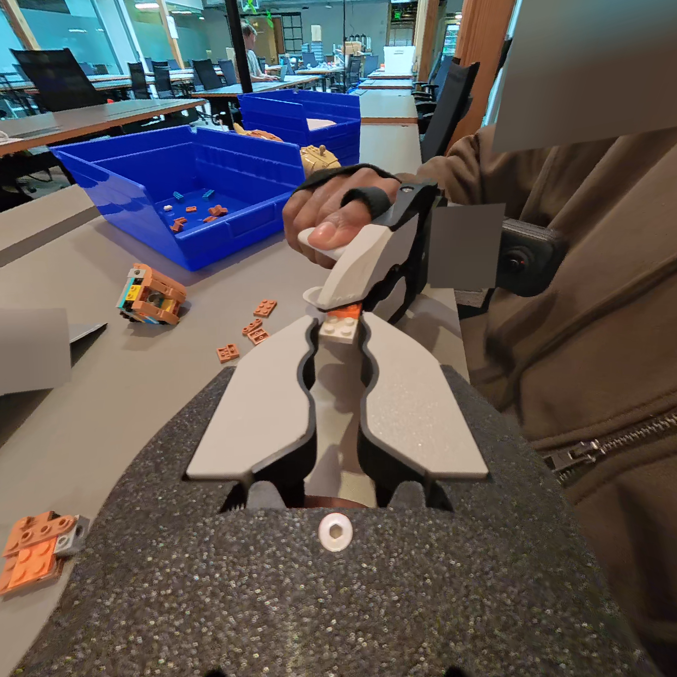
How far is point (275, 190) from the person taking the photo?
44.8 cm

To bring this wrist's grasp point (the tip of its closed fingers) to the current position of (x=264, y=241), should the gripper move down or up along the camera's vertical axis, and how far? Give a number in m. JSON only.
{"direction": "up", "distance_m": 0.132}

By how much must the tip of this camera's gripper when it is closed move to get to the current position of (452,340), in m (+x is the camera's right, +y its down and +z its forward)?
(0.107, 0.011, 0.119)

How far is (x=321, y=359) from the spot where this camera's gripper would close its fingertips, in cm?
11.0

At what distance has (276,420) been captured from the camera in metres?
0.076

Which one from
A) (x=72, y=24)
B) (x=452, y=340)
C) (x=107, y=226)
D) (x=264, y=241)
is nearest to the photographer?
(x=452, y=340)

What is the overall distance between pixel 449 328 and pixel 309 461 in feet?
0.766

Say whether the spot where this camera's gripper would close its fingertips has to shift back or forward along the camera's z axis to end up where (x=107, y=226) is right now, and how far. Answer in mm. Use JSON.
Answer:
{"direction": "forward", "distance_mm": 311}

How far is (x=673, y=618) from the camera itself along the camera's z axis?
11.9 centimetres

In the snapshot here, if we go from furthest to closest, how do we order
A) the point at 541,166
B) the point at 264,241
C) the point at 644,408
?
the point at 264,241 → the point at 541,166 → the point at 644,408

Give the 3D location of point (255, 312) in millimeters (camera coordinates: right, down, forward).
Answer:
(-85, -26, 292)

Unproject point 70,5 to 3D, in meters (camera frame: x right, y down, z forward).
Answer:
(-4.352, -5.411, 4.610)

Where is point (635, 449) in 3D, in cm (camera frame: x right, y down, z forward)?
(14.9, 5.5, 14.2)

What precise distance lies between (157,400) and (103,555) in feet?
0.655

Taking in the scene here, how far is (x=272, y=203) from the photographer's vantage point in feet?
1.240

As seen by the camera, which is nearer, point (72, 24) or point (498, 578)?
point (498, 578)

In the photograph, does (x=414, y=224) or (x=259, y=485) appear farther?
(x=414, y=224)

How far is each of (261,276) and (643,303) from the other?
1.077 feet

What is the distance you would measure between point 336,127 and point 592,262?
772 millimetres

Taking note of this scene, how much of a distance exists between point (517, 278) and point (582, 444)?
0.360 feet

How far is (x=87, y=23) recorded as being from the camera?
4.787 meters

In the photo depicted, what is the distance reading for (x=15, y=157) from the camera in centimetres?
143.5

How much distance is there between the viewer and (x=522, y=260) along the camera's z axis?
0.192 meters

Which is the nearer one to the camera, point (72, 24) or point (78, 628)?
point (78, 628)

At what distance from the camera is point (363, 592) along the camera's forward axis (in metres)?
0.043

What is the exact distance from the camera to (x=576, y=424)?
0.169 metres

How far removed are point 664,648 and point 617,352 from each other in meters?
0.132
